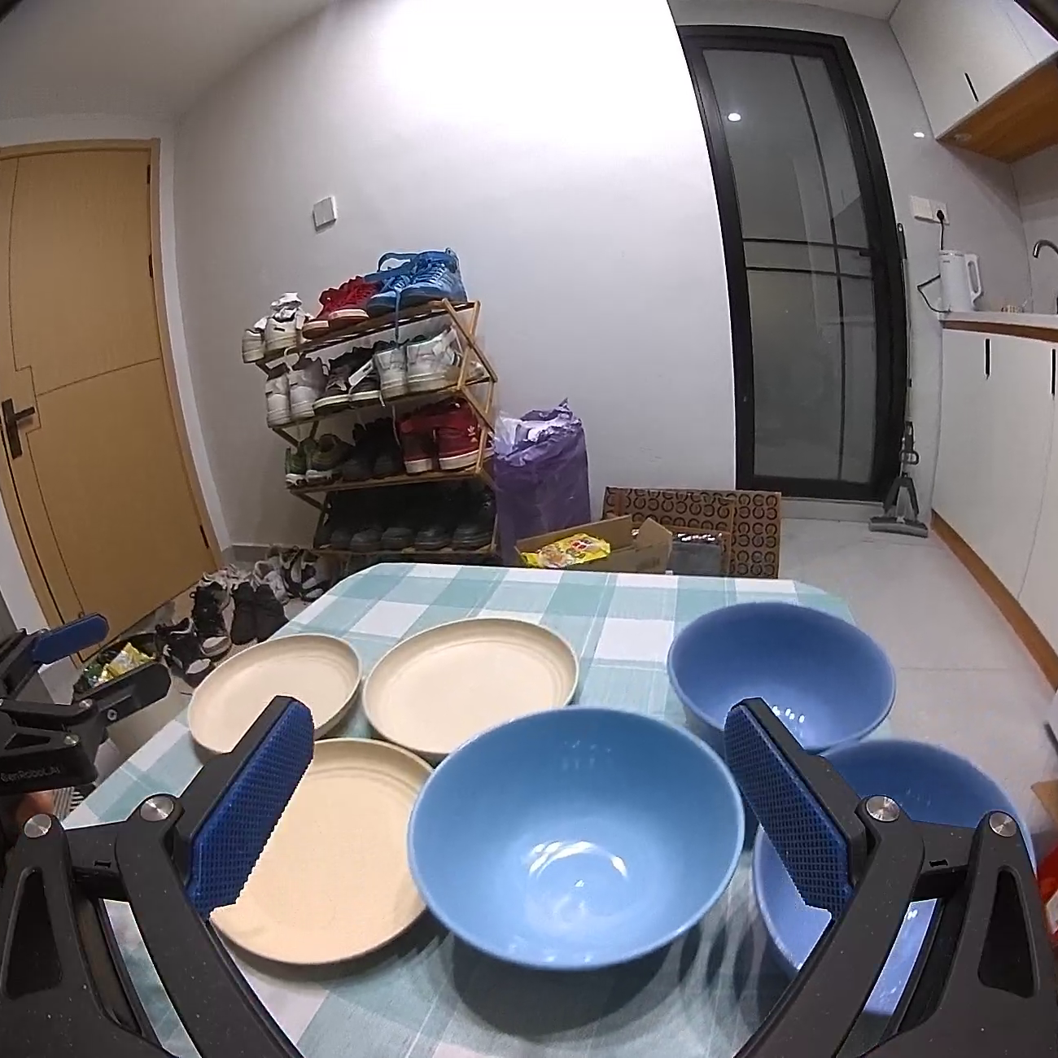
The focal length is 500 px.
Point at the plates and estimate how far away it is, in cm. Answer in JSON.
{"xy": [471, 684], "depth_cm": 46.8}
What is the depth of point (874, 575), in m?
1.351
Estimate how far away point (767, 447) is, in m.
1.791
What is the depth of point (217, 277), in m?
1.517
